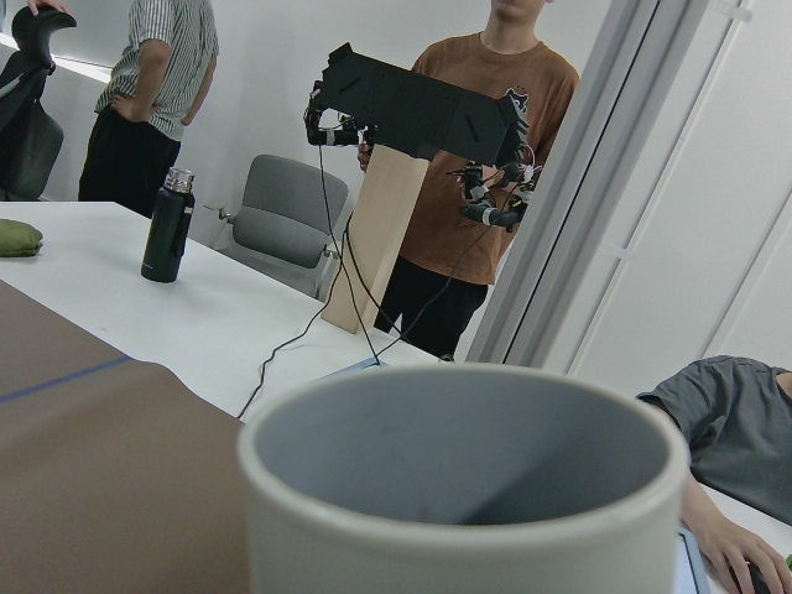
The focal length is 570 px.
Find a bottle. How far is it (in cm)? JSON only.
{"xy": [175, 204], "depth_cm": 110.2}
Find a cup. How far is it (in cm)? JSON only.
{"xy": [477, 477], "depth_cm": 15.4}
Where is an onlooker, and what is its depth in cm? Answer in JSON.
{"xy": [161, 81], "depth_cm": 192.2}
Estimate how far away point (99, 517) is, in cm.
44.3
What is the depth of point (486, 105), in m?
1.055
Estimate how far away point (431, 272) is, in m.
1.588
